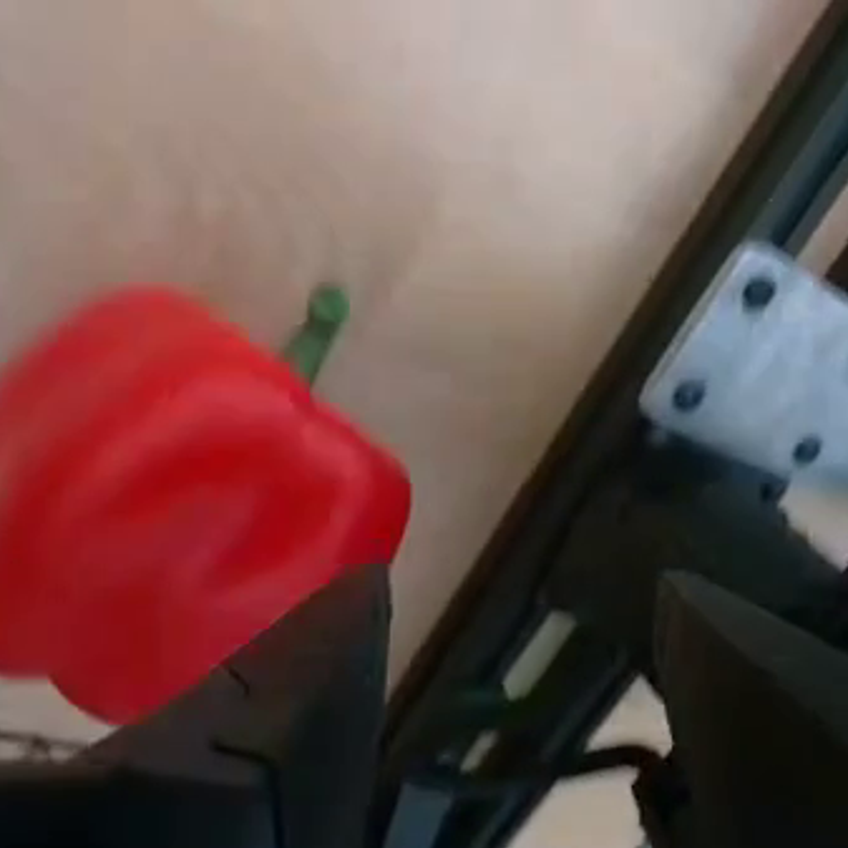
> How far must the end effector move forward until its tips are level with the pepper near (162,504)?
2.5 cm
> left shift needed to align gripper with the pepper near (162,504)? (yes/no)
Yes
